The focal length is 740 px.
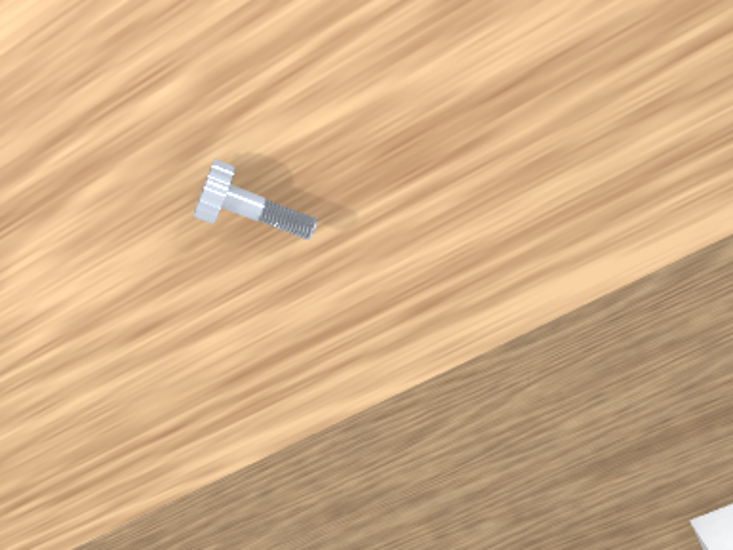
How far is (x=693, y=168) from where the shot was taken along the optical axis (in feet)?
0.83

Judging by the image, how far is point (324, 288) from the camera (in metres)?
0.26

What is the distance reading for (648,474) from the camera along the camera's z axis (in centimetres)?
138.5

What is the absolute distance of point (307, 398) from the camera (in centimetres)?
27.8

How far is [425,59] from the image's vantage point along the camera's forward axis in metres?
0.23

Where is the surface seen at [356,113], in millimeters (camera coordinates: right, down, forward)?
(-4, -50, 232)

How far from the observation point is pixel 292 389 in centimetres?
27.5

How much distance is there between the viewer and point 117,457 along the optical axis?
0.923ft

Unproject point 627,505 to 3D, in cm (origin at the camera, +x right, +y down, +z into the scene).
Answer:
(46.2, 41.6, 141.3)

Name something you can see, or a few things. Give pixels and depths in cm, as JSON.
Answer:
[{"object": "bolt", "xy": [246, 204], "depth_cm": 22.7}]

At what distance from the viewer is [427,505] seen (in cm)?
137.1
